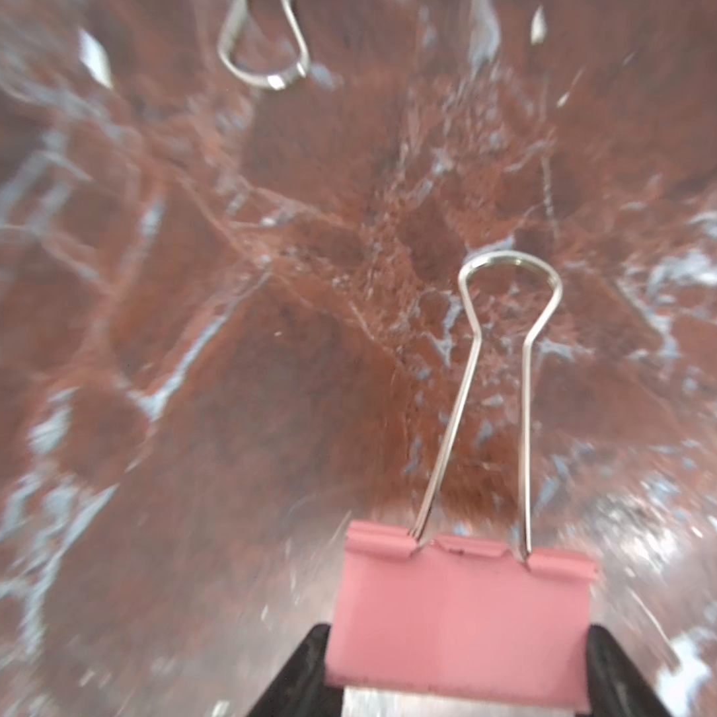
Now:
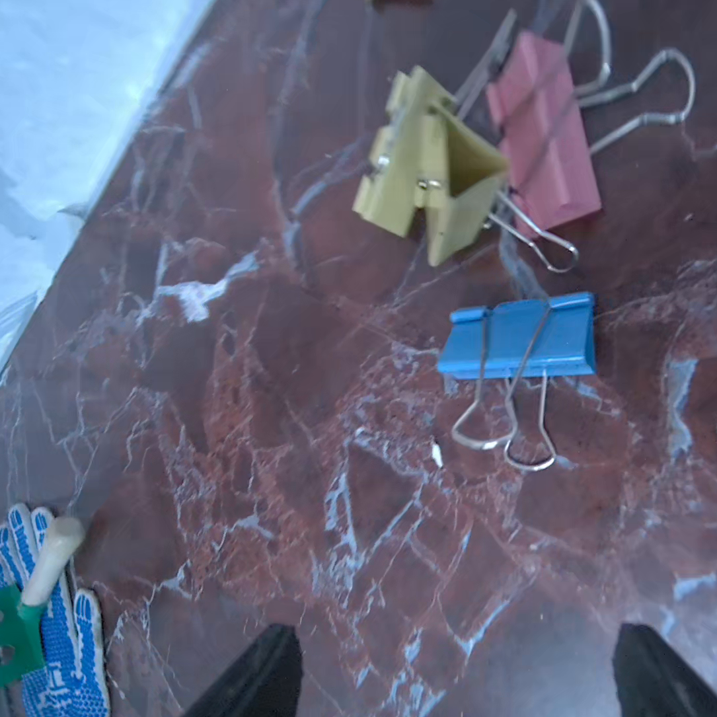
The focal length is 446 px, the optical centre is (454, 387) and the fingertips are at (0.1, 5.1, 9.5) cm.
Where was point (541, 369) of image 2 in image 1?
out of view
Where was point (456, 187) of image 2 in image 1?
out of view
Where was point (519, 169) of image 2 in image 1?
out of view
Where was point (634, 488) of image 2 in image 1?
[420, 117]
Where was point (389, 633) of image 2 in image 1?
[2, 410]
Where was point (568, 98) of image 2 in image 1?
out of view
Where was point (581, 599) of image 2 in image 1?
[338, 296]
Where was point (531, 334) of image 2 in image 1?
out of view
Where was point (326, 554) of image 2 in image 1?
out of view
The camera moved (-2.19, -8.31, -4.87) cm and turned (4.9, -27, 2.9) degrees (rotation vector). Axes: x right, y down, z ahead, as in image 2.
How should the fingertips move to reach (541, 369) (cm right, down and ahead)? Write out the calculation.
Same point in image 1: out of view, so can't triangulate
Estimated depth ≈ 14.6 cm
Right of the camera = (x - centre x) * depth / focal length = (541 - 454) * 14.6 / 446 = 2.8 cm
Down from the camera = (y - centre y) * depth / focal length = (369 - 387) * 14.6 / 446 = -0.6 cm
From the fingertips = (right, down, depth) - fingertips = (2.8, -0.6, 14.6) - (0.1, 5.1, 9.5) = (2.7, -5.7, 5.1) cm
Would the fingertips close on that exact spot? no
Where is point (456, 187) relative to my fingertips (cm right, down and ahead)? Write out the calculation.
Same point in image 1: out of view, so can't triangulate
Estimated depth ≈ 12.0 cm
Right of the camera ≈ 0.1 cm
Down from the camera ≈ -5.0 cm
From the fingertips = (right, down, depth) - fingertips = (0.1, -5.0, 12.0) - (0.1, 5.1, 9.5) = (0.0, -10.1, 2.5) cm
Would the fingertips close on that exact spot? no
